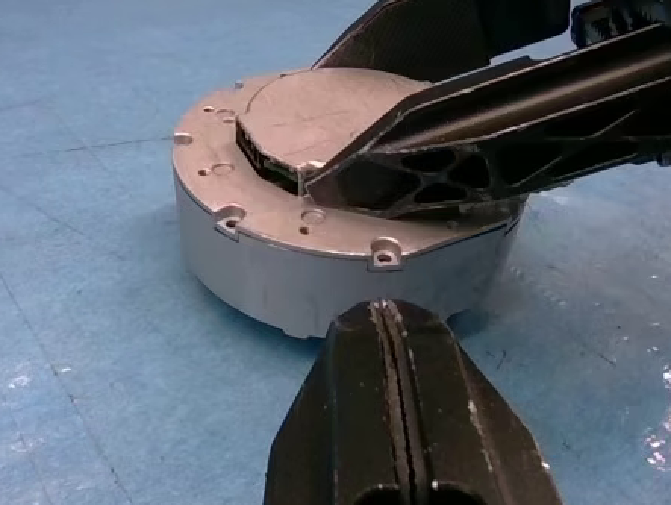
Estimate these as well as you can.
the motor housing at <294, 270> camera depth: 13 centimetres
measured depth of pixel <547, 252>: 20 centimetres
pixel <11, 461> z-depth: 12 centimetres
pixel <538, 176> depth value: 11 centimetres
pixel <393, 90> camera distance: 16 centimetres
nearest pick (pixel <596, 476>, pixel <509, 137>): pixel <509, 137>
